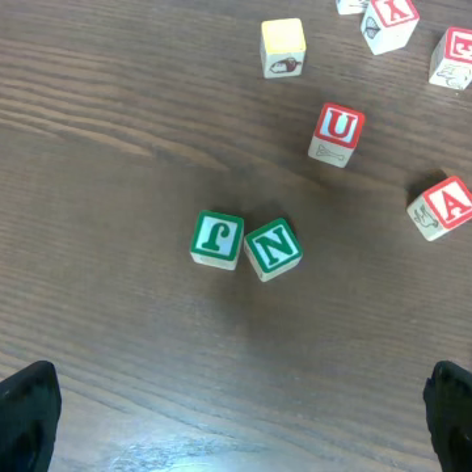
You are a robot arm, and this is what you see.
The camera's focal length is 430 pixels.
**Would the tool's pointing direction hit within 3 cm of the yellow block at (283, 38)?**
No.

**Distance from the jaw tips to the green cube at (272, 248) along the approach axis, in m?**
The axial distance from the jaws to the green cube at (272, 248) is 0.173 m.

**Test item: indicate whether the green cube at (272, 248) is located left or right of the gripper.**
Relative to the gripper, the green cube at (272, 248) is on the right.

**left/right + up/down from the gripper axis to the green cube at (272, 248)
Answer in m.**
Aligning the claw with the green cube at (272, 248) in gripper coordinates takes 0.022 m right and 0.055 m down.

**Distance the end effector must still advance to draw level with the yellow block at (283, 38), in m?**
The yellow block at (283, 38) lies ahead of the gripper tips, along the gripper axis, by 0.280 m.

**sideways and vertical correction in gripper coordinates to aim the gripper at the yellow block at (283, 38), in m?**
In the end effector's frame, pointing the fingers straight at the yellow block at (283, 38) calls for a shift of 0.034 m right and 0.066 m up.

